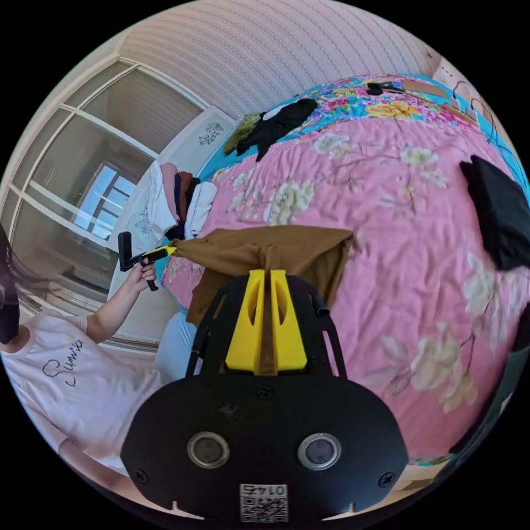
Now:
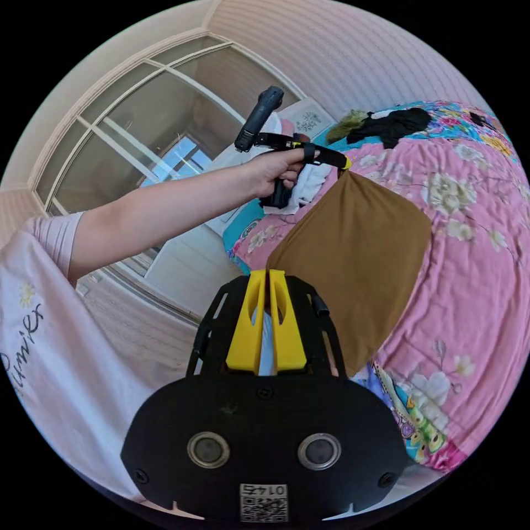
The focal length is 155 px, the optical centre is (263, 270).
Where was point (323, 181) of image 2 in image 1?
[210, 208]
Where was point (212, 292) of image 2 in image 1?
[164, 316]
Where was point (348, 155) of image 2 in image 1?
[228, 176]
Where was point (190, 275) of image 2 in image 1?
[140, 308]
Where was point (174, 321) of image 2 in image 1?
[142, 352]
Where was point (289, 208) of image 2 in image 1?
[186, 240]
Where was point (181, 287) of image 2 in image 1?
[137, 321]
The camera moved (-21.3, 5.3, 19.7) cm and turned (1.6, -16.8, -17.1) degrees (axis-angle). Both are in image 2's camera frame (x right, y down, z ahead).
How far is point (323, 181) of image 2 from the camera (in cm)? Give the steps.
Match in image 1: (210, 208)
Lens distortion: too large to triangulate
Depth ≈ 56.7 cm
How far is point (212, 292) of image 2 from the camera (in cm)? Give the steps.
Match in image 1: (164, 316)
Lens distortion: too large to triangulate
Depth ≈ 154.1 cm
